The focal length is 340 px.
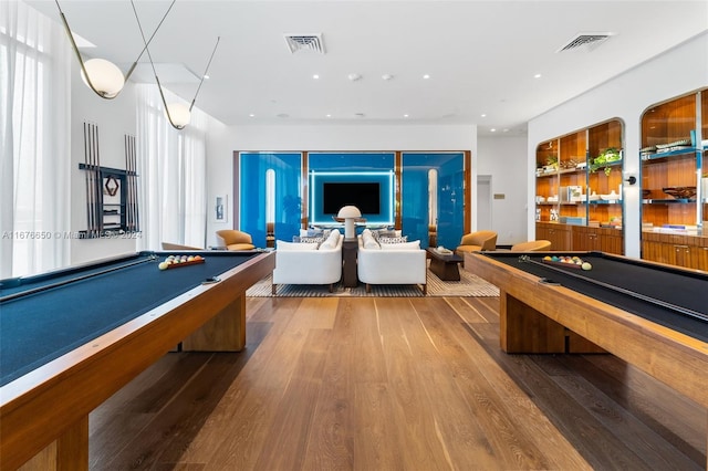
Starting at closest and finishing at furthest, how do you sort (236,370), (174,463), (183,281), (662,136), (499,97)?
(174,463), (183,281), (236,370), (662,136), (499,97)

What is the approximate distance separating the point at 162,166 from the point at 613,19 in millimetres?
6818

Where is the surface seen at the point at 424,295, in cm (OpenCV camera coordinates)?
(101, 87, 482)

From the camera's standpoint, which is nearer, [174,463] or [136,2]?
[174,463]

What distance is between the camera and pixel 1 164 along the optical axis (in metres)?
3.29

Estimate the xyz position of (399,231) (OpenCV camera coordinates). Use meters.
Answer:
(1.04, -0.09, 7.59)

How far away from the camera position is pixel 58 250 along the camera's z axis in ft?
13.1

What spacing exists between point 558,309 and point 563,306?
6 cm

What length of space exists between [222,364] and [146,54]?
13.8ft

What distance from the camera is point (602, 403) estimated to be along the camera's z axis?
6.95 feet

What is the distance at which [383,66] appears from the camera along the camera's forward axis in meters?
4.72

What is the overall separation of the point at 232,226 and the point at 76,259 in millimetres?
4122

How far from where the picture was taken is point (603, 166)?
5.54 meters

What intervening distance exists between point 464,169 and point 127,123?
6815 millimetres

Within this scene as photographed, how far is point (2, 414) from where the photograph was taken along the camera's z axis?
72 centimetres

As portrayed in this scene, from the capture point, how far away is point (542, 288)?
2.02m

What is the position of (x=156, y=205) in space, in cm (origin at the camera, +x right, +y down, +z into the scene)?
(-346, -53, 588)

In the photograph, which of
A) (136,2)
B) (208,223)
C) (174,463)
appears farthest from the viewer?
(208,223)

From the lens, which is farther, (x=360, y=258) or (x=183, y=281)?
(x=360, y=258)

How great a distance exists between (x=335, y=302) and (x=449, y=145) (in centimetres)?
533

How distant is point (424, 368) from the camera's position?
8.52ft

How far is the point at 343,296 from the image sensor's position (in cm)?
479

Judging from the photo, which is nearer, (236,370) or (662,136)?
(236,370)
